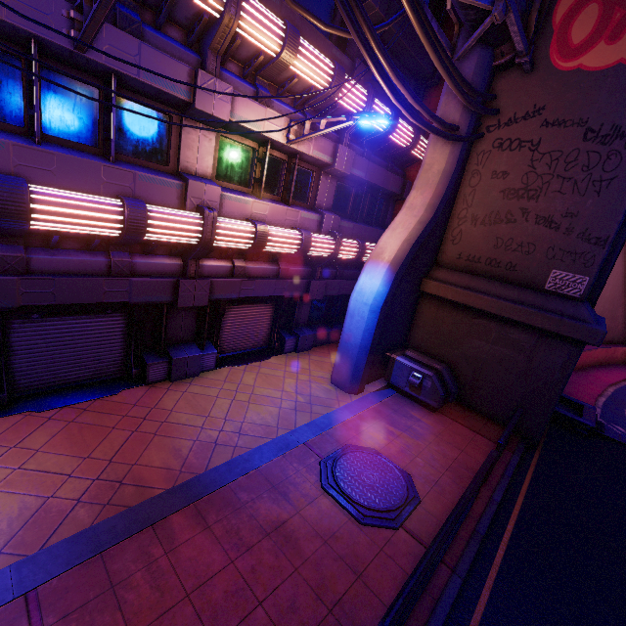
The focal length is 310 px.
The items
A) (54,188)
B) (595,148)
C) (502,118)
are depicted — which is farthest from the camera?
(502,118)

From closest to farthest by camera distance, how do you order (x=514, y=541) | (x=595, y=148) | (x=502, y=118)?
(x=514, y=541)
(x=595, y=148)
(x=502, y=118)

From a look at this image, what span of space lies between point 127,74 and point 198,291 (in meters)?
4.75

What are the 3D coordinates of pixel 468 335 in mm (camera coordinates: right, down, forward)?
(5425, 804, 10953)

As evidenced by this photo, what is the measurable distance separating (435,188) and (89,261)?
383 inches

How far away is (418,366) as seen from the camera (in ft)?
34.3

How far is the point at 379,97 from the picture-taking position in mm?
11180

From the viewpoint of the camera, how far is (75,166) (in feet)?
19.6

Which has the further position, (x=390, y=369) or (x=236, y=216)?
(x=390, y=369)

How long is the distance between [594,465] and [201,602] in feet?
37.9

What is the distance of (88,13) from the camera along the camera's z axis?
16.2ft

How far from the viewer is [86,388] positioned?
7.82 metres

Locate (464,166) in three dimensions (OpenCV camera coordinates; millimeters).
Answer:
(5262, -5092, 10898)

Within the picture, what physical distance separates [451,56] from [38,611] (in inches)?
590

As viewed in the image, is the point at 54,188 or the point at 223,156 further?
the point at 223,156

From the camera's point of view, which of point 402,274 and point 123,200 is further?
point 402,274

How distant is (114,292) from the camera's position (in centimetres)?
718

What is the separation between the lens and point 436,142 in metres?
9.99

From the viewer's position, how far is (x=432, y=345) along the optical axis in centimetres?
1182

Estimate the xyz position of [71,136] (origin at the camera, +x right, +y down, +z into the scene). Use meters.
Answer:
(-4.86, -3.56, 6.30)

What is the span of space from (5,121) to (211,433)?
7.18 m

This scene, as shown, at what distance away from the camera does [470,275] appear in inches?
437

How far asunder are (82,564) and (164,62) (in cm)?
886
